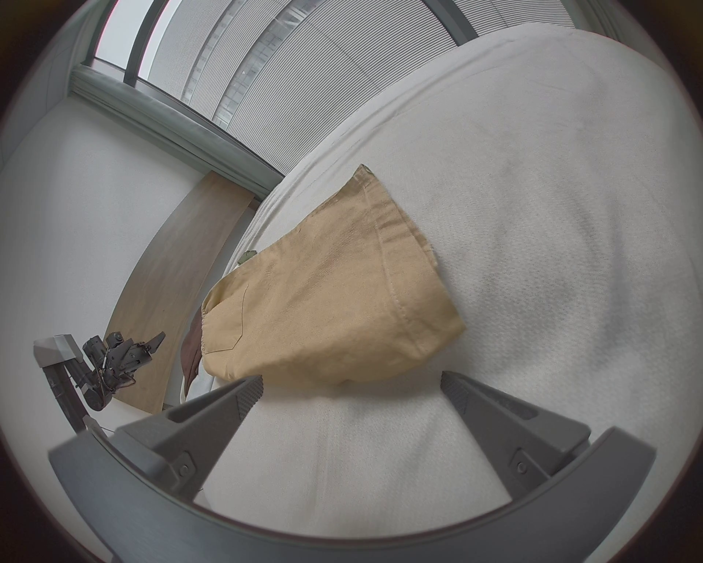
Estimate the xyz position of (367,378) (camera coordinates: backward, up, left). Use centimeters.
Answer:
(-9.9, -5.3, -0.9)

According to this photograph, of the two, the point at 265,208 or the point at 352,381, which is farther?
the point at 265,208

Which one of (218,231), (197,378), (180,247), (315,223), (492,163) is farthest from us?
(218,231)

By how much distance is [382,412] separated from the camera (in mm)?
88

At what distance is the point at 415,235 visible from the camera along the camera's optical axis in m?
0.12

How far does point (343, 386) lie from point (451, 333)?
7.8 cm

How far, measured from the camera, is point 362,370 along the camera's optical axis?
0.318ft

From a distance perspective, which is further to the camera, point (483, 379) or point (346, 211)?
point (346, 211)

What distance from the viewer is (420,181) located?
150 millimetres

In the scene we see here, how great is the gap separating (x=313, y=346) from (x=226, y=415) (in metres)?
0.06

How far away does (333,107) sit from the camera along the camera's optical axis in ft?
2.64

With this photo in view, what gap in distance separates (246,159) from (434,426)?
4.816ft

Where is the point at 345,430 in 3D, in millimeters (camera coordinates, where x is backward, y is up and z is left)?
(-98, -90, 3)

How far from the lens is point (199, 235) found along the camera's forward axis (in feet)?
3.03

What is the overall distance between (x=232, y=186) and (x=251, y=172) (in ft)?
0.64

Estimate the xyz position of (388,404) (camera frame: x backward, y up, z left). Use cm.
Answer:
(-8.9, -6.4, -2.0)

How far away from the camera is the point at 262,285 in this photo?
276 mm

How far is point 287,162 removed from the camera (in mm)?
1113

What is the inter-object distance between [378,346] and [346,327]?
2.3cm

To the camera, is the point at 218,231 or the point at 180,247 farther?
the point at 218,231

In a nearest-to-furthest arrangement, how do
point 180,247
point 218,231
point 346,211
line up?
point 346,211
point 180,247
point 218,231

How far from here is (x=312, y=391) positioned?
0.13 meters

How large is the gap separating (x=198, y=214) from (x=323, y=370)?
132.9 centimetres
